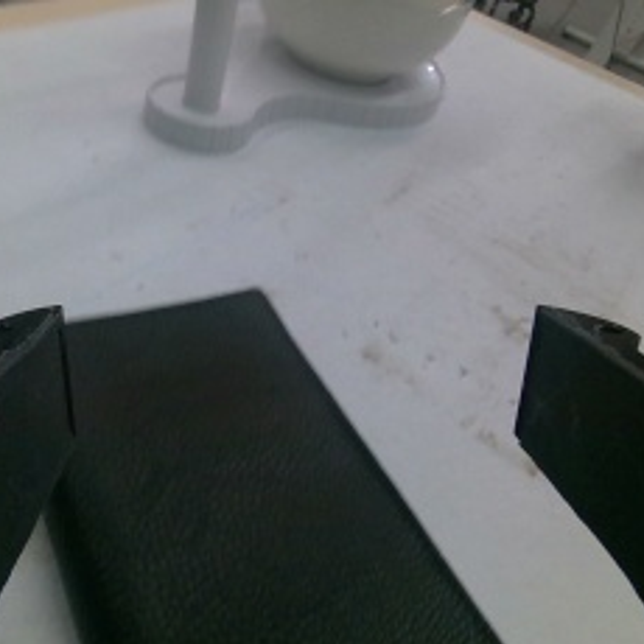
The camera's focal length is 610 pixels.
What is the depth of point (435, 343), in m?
0.251
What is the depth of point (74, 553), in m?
0.147
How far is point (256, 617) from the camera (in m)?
0.143
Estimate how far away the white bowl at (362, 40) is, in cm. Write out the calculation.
Actual size ≈ 10.0 cm
Opposite edges: (281, 42), (449, 42)
Apparent size = 449 − 281 = 168 px
Distance = focal length × actual size ÷ apparent size = 610 × 10.0 ÷ 168 = 36.3 cm
